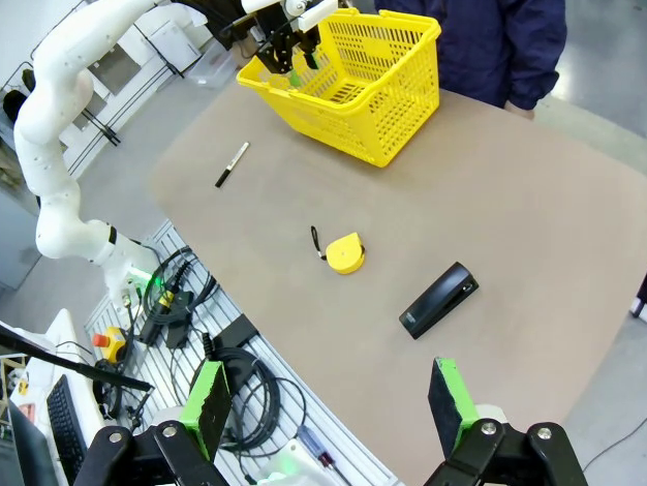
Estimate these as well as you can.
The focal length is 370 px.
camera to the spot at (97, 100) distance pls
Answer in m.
3.401 m from the camera.
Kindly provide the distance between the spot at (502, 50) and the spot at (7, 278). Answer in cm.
Looks like 483.6 cm.
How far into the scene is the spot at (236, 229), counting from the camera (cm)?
Approximately 76.6 cm.
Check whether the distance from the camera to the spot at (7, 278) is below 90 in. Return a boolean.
False
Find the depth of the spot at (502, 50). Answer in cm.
It's 58.8 cm away.
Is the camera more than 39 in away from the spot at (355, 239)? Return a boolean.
False
